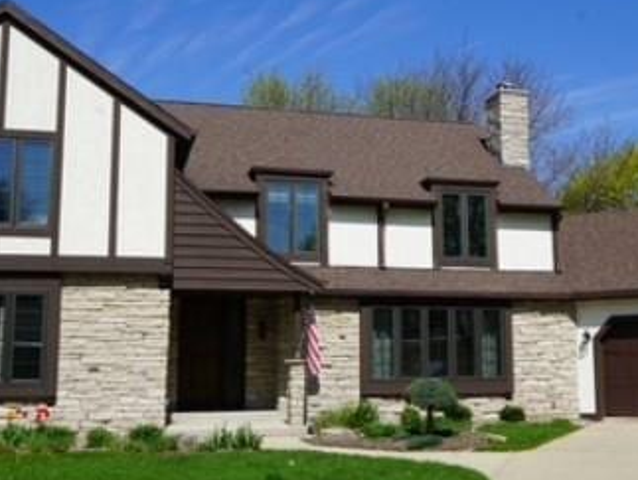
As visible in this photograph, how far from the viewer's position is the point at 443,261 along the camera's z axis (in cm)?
2051

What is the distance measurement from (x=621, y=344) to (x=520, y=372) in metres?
2.51

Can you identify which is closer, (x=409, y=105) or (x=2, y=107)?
(x=2, y=107)

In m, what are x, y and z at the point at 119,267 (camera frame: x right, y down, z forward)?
(-3.43, 0.47, 16.31)

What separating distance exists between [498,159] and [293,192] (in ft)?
19.7

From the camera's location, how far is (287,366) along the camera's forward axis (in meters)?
18.0

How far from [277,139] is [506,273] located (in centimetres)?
622

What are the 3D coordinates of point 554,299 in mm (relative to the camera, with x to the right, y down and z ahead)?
(5308, 1335, 20648)

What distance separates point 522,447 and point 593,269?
7763mm

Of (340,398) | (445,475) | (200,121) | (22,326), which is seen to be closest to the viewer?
(445,475)

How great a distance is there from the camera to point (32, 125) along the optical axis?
16.6 meters

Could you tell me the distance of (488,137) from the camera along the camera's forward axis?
2391 centimetres

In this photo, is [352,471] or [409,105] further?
[409,105]

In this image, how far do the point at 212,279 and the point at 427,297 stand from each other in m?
5.11

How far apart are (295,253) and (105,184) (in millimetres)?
4730

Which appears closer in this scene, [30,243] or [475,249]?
[30,243]

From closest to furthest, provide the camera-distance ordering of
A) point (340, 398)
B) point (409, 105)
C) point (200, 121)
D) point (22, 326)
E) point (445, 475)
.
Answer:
1. point (445, 475)
2. point (22, 326)
3. point (340, 398)
4. point (200, 121)
5. point (409, 105)

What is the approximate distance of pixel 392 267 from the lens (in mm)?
20257

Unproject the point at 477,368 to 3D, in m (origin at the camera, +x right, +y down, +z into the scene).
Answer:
(3.44, 2.79, 20.02)

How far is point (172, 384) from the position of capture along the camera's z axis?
1890 cm

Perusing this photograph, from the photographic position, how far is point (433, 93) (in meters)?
38.9

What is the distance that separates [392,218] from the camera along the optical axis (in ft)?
67.5

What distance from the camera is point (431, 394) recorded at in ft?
52.6
